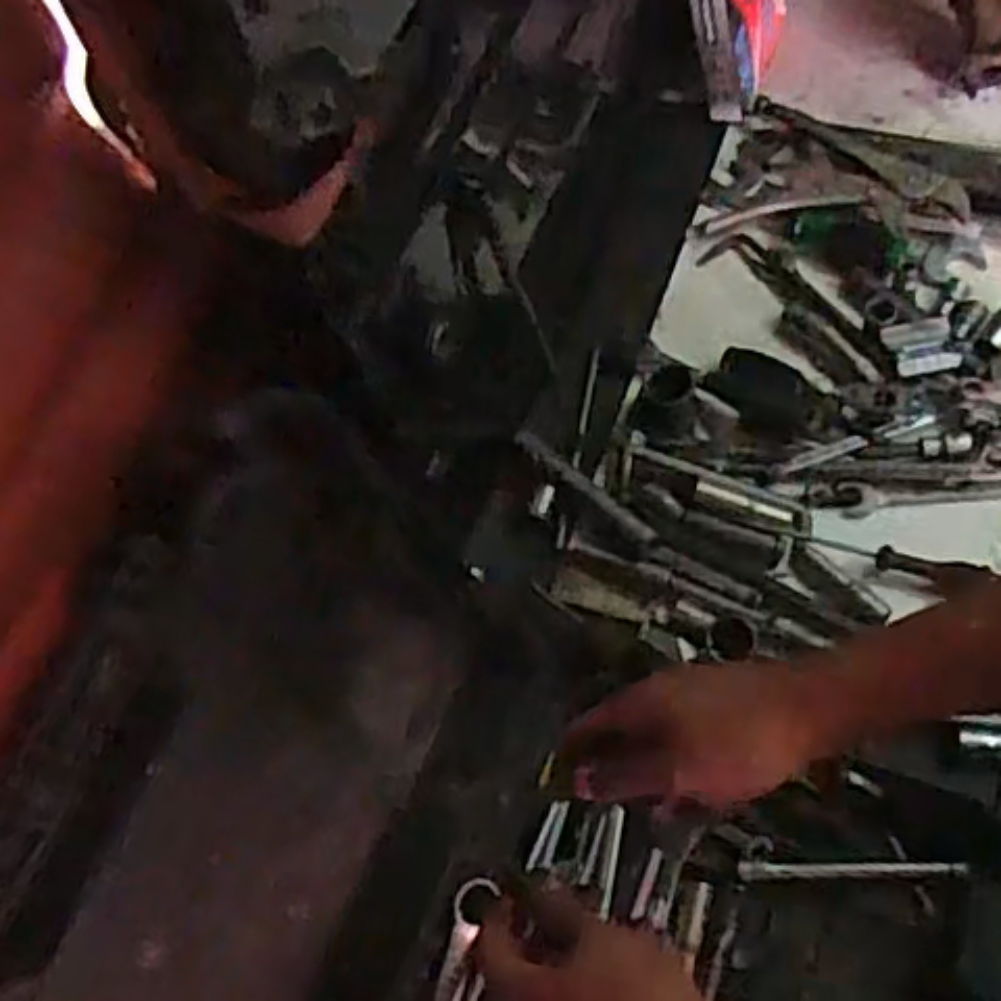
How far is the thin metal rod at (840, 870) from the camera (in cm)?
75.7
